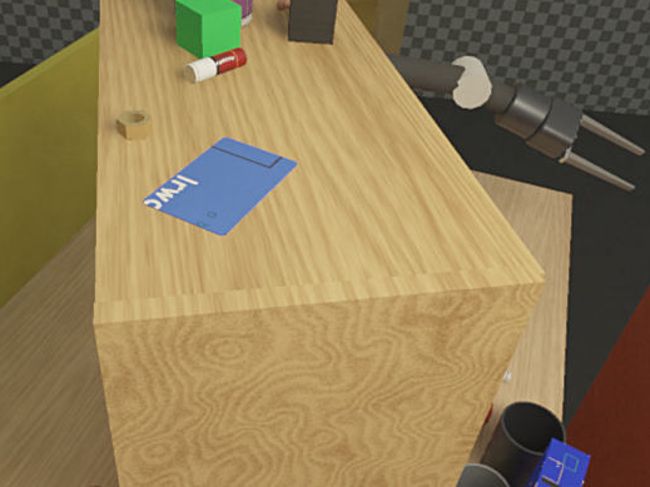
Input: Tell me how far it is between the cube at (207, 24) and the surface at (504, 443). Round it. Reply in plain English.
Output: approx 60 cm
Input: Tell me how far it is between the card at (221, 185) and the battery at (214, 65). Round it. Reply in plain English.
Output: approx 14 cm
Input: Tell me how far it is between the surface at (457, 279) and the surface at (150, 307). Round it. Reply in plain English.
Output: approx 15 cm
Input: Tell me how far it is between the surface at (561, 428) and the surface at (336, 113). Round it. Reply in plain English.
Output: approx 56 cm
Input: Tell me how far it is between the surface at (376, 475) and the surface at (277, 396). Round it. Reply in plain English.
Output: approx 12 cm
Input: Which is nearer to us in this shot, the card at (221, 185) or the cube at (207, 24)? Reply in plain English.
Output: the card
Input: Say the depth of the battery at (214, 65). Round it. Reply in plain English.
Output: It's 48 cm away.
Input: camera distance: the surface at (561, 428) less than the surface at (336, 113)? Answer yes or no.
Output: No.
